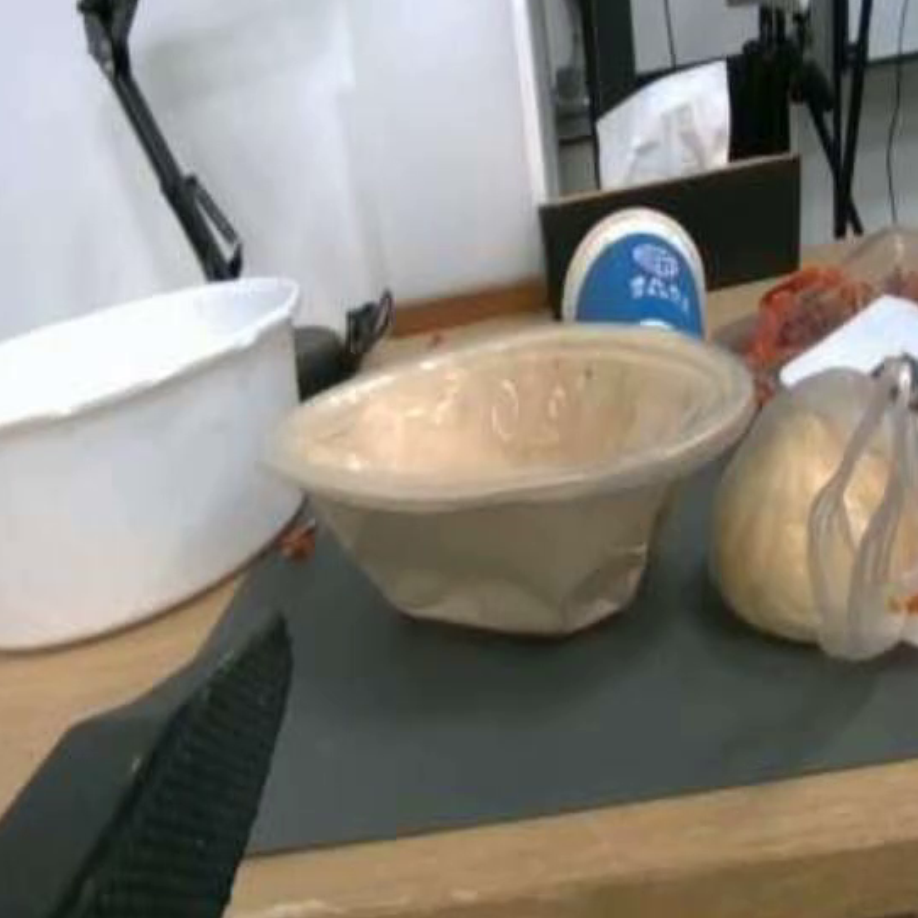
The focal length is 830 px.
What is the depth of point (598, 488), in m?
0.249
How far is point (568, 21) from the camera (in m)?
2.528
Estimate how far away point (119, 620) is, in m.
0.388
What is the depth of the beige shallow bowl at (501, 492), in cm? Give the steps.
True size ≈ 14.7 cm
Opposite edges: (338, 537), (743, 427)
Apparent size = sqrt((743 - 338)^2 + (537 - 427)^2) = 420 px
Depth = focal length * true size / apparent size = 830 * 14.7 / 420 = 29.1 cm
